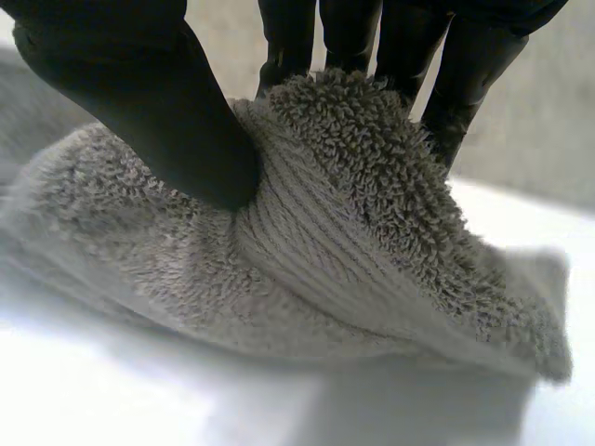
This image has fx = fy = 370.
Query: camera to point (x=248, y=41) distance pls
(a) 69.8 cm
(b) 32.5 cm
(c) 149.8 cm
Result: (a) 69.8 cm
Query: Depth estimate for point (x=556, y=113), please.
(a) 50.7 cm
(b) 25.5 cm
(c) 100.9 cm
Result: (a) 50.7 cm
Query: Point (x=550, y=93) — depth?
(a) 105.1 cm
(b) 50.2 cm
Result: (b) 50.2 cm
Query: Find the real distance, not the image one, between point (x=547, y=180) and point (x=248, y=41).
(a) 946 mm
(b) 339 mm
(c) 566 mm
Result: (c) 566 mm
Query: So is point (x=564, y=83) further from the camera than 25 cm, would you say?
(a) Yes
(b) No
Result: (a) Yes
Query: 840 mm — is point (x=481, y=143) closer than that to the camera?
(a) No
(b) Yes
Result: (b) Yes
